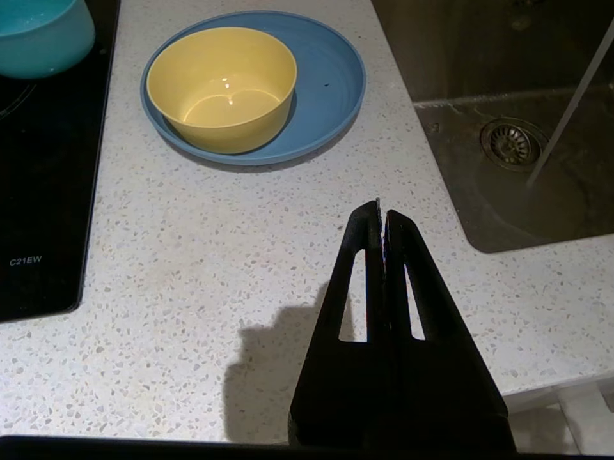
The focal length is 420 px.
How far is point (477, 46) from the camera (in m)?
0.631
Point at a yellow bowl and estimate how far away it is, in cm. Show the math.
Position in the image: (222, 77)
Opposite edges: (148, 72), (290, 103)
Span in pixels = sqrt((290 - 148)**2 + (103 - 72)**2) = 145 px
Physical span ~ 12.2 cm
Depth = focal length * physical span / span in pixels = 420 * 12.2 / 145 = 35.3 cm
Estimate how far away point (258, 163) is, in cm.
32.7
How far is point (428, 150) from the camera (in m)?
0.356
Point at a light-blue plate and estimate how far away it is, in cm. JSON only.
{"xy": [329, 88], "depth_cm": 38.1}
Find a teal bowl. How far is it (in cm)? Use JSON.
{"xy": [28, 37], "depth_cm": 33.6}
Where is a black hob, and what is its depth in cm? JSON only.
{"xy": [14, 128], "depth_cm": 35.1}
